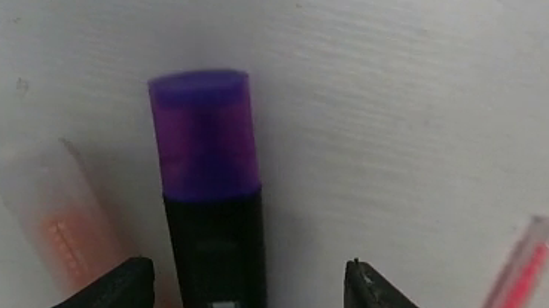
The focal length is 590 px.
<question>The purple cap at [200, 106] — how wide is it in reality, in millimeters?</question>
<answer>approx. 25mm</answer>
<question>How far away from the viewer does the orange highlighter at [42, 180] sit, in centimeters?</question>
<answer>approx. 17.1cm</answer>
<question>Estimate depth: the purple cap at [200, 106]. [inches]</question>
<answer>approx. 5.8in</answer>
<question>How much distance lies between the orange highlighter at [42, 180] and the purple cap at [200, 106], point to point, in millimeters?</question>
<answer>approx. 57mm</answer>
